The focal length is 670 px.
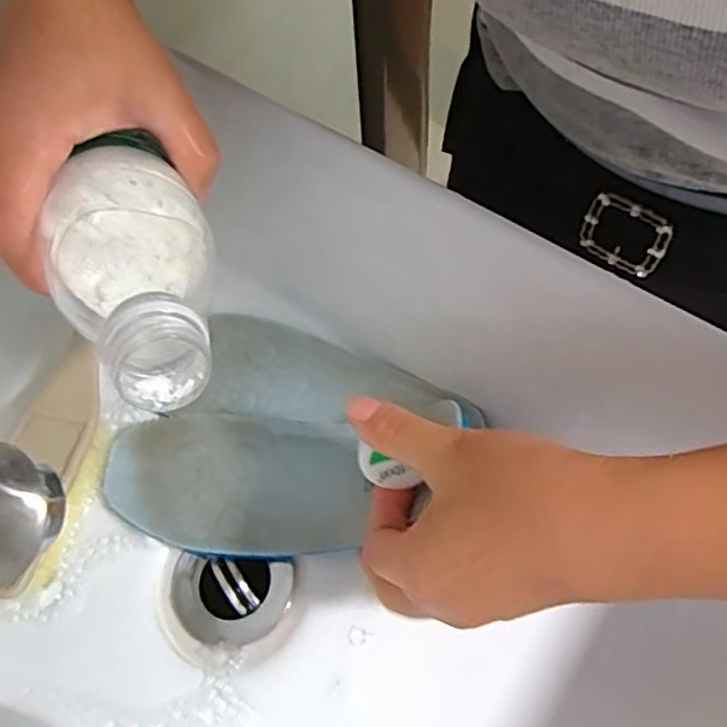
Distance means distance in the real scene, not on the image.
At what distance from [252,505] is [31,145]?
189 mm

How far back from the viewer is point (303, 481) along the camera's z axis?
33.9 cm

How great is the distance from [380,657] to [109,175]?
0.240 meters

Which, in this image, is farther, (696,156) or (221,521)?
(221,521)

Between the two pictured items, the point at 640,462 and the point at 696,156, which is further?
the point at 696,156

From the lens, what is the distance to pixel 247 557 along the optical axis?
33.3 centimetres

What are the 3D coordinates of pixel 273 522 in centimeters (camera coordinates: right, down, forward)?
(-4.4, 7.5, 33.3)

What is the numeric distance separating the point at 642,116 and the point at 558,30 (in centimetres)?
8.5

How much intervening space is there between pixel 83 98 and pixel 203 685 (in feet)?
0.837

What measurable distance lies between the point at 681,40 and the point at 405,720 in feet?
0.932

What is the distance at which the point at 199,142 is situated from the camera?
10.90 inches

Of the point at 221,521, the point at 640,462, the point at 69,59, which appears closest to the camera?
the point at 640,462

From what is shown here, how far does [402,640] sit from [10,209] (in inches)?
9.72

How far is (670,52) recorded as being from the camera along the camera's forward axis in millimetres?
192

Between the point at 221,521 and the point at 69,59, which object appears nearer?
the point at 69,59

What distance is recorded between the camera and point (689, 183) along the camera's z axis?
0.314 metres

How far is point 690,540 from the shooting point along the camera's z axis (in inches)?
7.45

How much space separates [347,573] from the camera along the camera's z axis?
1.091 feet

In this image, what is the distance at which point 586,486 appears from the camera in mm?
210

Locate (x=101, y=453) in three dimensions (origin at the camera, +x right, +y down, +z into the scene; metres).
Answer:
(-0.138, 0.045, 0.362)

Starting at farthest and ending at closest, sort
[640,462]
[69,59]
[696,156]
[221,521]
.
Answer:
[221,521] → [696,156] → [69,59] → [640,462]

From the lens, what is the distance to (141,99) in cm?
26.3

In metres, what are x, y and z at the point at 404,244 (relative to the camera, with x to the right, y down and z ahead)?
(0.022, -0.066, 0.358)
